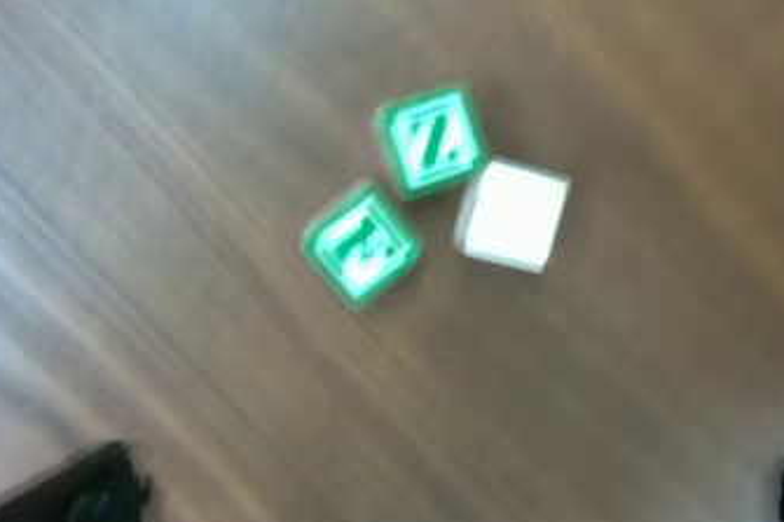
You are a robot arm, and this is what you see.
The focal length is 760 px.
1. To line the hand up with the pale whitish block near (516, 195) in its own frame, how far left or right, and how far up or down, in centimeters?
Move the gripper 1.5 centimeters right and 3.7 centimeters down.
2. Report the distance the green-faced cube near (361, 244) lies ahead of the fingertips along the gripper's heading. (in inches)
Approx. 5.9 inches.
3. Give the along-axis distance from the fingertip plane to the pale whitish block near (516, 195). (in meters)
I'd say 0.165 meters.
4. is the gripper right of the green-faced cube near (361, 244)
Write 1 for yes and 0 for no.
1
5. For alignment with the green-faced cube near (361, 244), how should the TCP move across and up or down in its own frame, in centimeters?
In the end effector's frame, pointing the fingers straight at the green-faced cube near (361, 244) calls for a shift of 3.7 centimeters left and 4.8 centimeters down.
